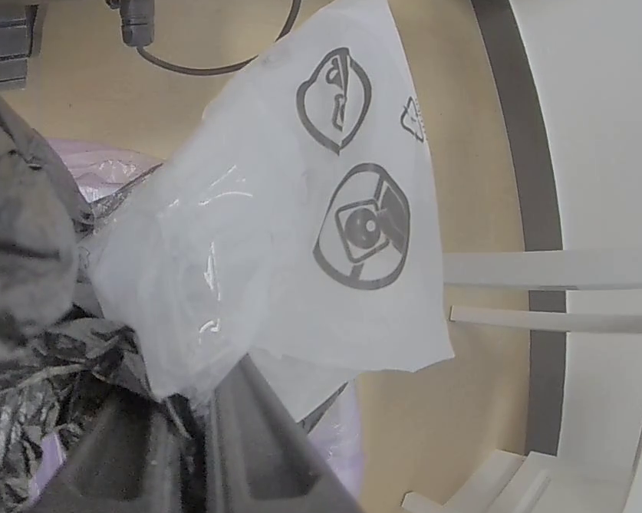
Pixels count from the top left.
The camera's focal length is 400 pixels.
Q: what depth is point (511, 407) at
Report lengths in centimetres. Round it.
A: 108 cm
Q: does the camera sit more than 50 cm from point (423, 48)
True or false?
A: True
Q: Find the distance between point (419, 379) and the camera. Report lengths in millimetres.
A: 709 mm
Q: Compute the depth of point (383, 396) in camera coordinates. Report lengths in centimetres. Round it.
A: 64 cm
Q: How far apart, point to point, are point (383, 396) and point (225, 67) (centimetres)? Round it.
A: 52 cm
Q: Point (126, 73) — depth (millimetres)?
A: 318 mm
